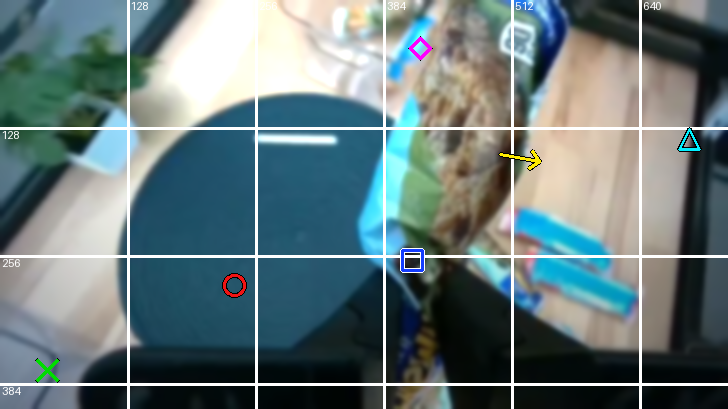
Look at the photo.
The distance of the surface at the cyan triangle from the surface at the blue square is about 62 centimeters.
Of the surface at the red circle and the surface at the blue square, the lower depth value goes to the surface at the blue square.
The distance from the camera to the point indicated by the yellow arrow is 48 centimeters.
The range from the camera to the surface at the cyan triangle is 51 centimeters.
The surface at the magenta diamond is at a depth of 49 centimeters.
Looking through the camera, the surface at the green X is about 34 centimeters away.
